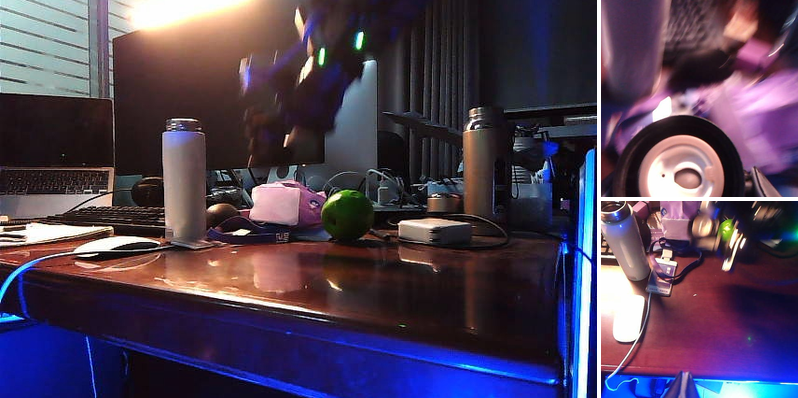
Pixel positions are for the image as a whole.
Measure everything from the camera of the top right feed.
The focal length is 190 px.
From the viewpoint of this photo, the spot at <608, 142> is 22 centimeters away.
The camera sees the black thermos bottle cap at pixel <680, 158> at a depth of 9 centimeters.
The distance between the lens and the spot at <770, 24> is 45 centimeters.
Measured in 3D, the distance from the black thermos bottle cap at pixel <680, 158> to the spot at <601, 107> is 19 centimeters.
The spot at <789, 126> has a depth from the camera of 21 centimeters.
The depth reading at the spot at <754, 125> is 19 centimeters.
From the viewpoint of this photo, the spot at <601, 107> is 24 centimeters away.
